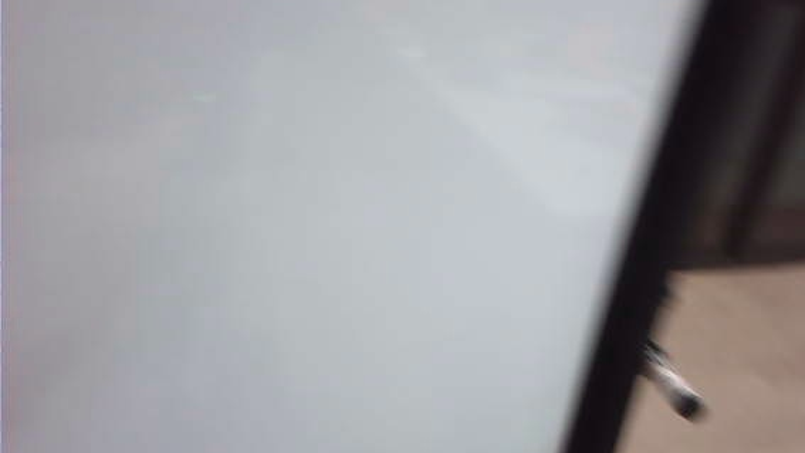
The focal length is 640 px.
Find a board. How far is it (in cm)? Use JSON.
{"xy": [313, 233], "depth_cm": 32.4}
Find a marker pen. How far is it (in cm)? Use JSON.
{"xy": [676, 391], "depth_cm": 40.1}
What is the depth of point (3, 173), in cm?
27.4
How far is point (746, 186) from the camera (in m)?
2.326
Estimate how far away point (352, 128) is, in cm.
30.5
